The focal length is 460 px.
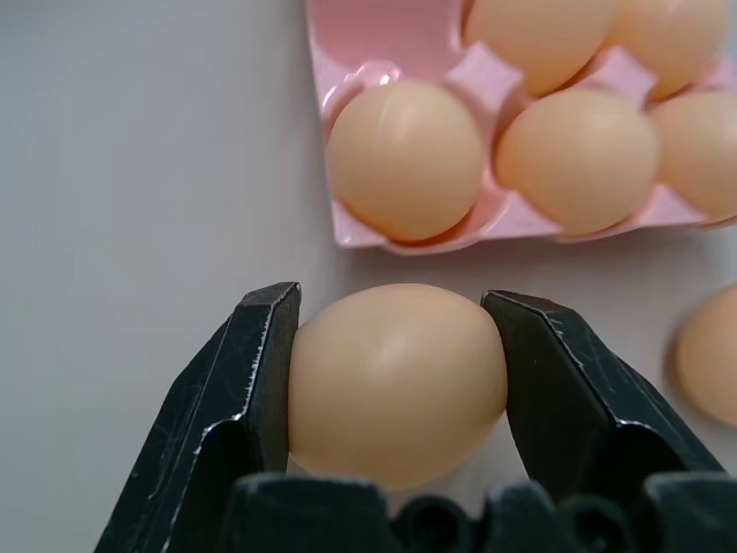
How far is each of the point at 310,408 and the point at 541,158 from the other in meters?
0.081

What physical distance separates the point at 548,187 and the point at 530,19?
5.0cm

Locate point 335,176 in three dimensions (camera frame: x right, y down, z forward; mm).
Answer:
(-6, -23, 105)

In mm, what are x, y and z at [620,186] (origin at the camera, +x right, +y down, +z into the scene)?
(62, -22, 110)

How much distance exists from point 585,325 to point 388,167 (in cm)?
5.0

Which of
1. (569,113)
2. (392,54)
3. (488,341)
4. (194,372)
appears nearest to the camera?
(194,372)

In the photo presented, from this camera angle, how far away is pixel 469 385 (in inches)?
3.13

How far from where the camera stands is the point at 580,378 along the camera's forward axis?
0.214 feet

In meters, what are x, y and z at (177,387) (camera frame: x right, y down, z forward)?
(-0.026, 0.016, 0.064)

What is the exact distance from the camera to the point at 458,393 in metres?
0.078

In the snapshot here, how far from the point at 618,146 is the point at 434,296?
0.202 feet

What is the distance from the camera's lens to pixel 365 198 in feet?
0.334

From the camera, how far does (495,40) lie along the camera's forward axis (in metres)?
0.128

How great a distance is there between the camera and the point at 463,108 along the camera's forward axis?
4.43 inches

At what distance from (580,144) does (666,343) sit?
2.64 inches

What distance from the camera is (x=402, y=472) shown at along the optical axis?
7.8cm

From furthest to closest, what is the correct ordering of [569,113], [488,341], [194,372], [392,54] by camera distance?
[392,54], [569,113], [488,341], [194,372]

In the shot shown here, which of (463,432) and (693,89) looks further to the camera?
(693,89)

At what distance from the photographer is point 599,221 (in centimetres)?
11.6

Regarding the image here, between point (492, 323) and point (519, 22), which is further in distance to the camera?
point (519, 22)

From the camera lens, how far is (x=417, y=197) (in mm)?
101

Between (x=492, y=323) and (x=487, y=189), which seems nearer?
(x=492, y=323)

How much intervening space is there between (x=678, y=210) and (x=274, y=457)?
0.124 metres
